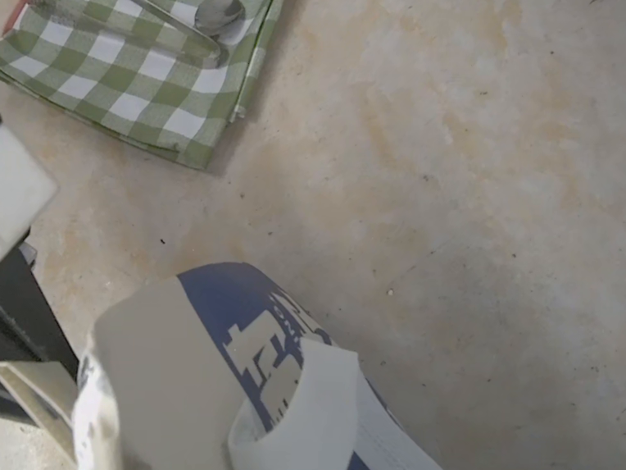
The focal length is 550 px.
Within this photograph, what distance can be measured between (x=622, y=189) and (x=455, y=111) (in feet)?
0.354

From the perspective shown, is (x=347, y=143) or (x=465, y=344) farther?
(x=347, y=143)

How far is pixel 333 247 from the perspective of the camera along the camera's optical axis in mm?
414

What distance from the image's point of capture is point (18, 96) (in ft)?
1.394

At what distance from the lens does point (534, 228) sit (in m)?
0.430

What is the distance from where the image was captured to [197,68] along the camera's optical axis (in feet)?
1.423

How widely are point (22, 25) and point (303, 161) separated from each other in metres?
0.268

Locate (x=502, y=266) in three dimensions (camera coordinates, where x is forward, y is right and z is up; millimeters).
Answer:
(421, 113, -19)

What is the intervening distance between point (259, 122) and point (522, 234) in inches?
7.38

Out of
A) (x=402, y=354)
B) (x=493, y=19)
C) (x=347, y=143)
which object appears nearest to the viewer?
(x=402, y=354)

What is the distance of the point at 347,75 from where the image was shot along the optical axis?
1.485ft

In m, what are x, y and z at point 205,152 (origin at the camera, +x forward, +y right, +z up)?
(0.405, -0.080, 0.056)

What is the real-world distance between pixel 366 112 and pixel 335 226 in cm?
8.7

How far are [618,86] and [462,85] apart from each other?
0.094 meters

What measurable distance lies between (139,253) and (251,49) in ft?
0.555

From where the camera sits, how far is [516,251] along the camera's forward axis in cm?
42.5

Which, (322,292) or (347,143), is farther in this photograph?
(347,143)

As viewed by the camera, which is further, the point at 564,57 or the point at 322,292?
the point at 564,57

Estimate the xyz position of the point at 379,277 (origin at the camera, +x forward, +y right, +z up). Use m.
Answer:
(0.411, 0.039, -0.027)

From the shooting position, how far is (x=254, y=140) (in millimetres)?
432

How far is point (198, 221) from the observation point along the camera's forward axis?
0.410 metres

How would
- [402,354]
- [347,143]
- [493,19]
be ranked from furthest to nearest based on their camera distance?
[493,19]
[347,143]
[402,354]

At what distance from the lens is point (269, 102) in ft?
1.450
